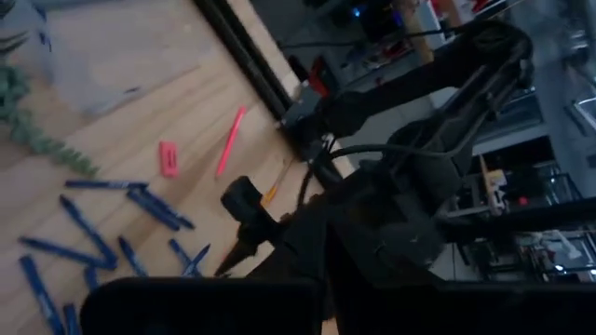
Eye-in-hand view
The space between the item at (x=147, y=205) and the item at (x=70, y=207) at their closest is 0.052 m.
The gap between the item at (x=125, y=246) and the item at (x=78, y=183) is 0.057 m.
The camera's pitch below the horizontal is 34 degrees.
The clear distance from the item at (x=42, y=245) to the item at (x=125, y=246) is 0.016 m.
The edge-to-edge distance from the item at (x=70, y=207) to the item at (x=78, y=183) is 0.010 m.
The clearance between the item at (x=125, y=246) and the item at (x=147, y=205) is 0.044 m.
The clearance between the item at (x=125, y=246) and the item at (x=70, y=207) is 0.010 m.
